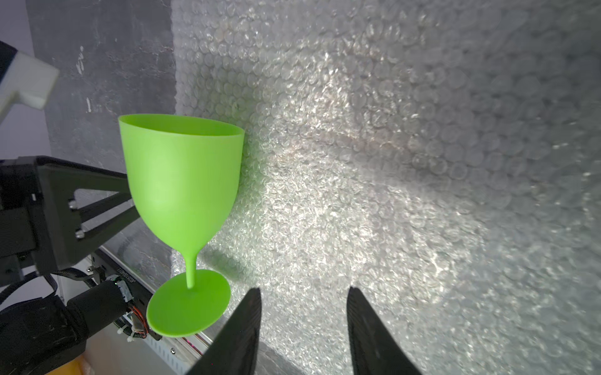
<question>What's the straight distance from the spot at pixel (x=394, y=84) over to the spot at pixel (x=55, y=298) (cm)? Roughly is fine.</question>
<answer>49 cm</answer>
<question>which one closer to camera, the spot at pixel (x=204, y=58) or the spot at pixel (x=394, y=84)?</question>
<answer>the spot at pixel (x=394, y=84)</answer>
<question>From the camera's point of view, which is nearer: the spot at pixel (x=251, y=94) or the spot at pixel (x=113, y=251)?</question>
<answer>the spot at pixel (x=251, y=94)</answer>
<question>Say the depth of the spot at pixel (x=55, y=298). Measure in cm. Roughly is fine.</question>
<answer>30 cm</answer>
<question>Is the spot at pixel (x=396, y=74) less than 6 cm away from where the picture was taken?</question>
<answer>no</answer>
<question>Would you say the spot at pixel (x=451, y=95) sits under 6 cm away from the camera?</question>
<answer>no</answer>
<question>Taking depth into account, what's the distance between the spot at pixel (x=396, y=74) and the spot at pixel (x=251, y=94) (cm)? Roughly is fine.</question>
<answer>12 cm</answer>
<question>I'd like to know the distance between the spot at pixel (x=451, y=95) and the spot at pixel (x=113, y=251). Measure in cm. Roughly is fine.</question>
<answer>50 cm</answer>
